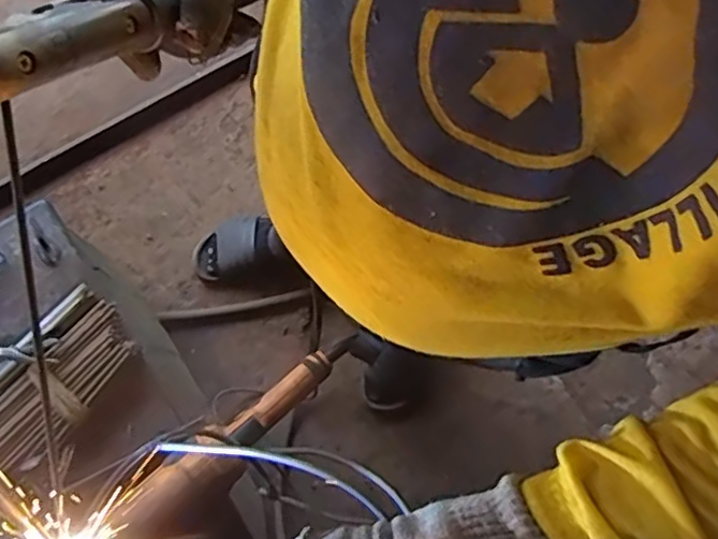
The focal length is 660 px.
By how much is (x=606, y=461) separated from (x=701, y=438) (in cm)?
4.2

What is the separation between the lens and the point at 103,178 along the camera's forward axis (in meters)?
1.221

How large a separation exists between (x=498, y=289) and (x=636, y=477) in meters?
0.126

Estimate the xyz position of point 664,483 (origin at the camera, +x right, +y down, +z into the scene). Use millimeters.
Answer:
(134, 94, 305)

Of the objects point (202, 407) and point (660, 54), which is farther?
point (202, 407)

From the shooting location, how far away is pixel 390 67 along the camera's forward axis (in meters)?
0.219

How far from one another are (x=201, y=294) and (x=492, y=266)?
1017 mm

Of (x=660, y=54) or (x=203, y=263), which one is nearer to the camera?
(x=660, y=54)

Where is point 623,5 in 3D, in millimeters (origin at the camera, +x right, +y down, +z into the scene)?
(70, -70, 180)

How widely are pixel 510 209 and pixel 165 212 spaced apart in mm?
1093

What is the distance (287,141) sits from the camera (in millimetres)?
290

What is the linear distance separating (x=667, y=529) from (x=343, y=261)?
18.6 centimetres

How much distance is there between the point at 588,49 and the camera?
19.2 centimetres

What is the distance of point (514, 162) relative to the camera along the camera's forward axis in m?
0.225

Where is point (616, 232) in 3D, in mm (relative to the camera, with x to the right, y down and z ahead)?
(86, -13, 229)

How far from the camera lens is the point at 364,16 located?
0.696 feet

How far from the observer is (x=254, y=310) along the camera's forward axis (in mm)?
1224

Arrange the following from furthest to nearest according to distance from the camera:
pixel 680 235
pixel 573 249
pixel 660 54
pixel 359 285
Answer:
pixel 359 285
pixel 573 249
pixel 680 235
pixel 660 54

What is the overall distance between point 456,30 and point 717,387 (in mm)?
226

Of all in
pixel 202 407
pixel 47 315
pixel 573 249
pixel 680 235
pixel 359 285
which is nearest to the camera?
pixel 680 235

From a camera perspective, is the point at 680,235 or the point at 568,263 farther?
the point at 568,263

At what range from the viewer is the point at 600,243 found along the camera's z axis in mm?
235

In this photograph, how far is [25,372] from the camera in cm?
65.5
